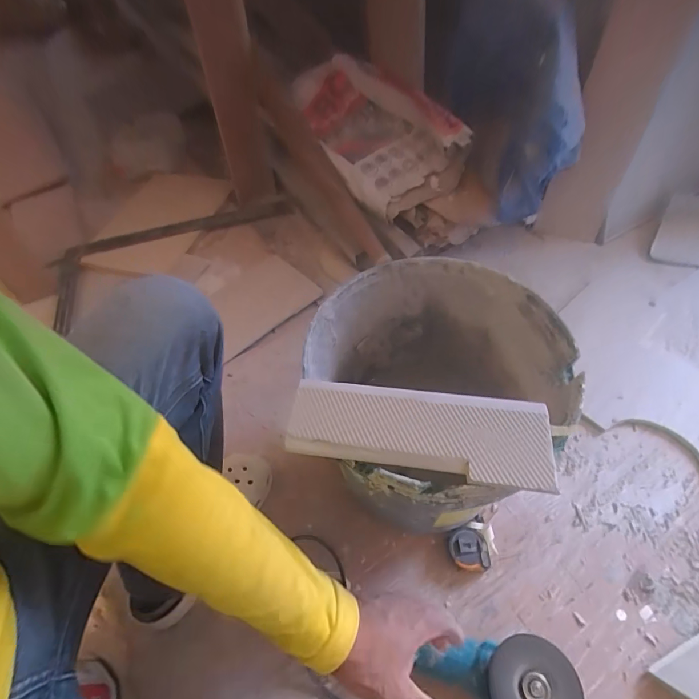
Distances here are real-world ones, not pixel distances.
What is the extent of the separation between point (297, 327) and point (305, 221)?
0.42m

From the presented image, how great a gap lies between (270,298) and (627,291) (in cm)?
82.1

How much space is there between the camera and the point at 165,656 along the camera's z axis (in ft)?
1.97

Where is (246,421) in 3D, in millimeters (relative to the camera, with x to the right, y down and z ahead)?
(-198, 139, 799)

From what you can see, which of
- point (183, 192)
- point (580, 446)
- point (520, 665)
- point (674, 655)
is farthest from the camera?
point (183, 192)

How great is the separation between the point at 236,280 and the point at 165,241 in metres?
0.26

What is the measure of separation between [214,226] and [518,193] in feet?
2.67

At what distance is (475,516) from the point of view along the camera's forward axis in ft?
2.12

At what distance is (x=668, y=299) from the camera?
938mm

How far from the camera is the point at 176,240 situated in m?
1.15

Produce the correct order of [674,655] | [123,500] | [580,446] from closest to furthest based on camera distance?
[123,500] < [674,655] < [580,446]

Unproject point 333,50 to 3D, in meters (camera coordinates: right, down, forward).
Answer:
(-0.042, -0.798, 1.108)

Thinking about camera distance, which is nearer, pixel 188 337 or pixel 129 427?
pixel 129 427

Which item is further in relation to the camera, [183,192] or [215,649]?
[183,192]

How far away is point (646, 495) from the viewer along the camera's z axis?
2.246 feet

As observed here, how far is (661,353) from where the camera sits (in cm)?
84.5

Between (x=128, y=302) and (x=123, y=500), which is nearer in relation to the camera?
(x=123, y=500)

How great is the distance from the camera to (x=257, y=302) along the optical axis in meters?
1.02

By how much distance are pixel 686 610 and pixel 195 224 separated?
1.31m

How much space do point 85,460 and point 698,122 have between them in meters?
1.45

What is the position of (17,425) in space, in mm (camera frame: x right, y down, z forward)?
(-179, 41, 223)

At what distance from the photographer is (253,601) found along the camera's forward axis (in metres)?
0.33

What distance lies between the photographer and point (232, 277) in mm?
1049
